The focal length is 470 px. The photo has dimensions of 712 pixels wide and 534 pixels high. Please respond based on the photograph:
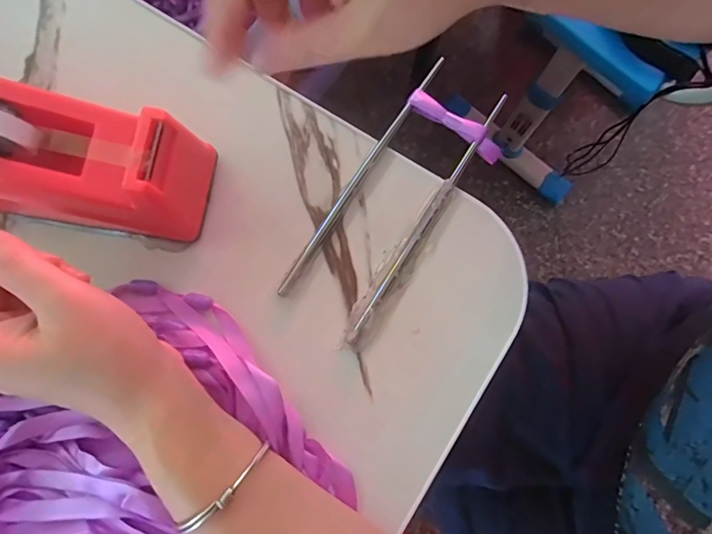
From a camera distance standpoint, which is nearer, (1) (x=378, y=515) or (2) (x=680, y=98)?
(1) (x=378, y=515)

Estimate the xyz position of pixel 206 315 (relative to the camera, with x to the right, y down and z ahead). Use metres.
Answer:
(-0.087, 0.028, 0.275)

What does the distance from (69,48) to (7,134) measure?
0.406ft

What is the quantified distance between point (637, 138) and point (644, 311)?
83.6 cm

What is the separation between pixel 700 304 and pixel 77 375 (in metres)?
0.480

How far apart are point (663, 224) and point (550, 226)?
9.91 inches

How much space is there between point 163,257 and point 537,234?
35.61 inches

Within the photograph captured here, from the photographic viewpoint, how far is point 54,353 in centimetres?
19.4

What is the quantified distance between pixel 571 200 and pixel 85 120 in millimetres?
996

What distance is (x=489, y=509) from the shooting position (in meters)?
0.412

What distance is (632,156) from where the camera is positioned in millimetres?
1065

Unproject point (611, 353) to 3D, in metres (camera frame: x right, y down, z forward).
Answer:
(0.215, 0.072, 0.395)

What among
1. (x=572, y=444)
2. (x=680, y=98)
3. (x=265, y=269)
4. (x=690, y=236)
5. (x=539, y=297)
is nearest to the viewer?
(x=265, y=269)

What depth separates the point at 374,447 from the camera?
0.267 metres

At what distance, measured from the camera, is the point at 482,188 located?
1023mm

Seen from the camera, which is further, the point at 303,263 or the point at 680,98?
the point at 680,98

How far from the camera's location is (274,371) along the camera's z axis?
269 millimetres

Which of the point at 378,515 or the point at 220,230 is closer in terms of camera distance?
the point at 378,515

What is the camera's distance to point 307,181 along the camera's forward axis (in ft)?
0.976

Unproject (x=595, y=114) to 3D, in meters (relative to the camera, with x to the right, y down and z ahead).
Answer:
(0.543, -0.344, 1.066)

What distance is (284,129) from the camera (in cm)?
30.4

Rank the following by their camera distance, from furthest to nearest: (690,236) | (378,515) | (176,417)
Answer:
(690,236) > (378,515) > (176,417)

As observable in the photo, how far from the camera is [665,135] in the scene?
3.533ft
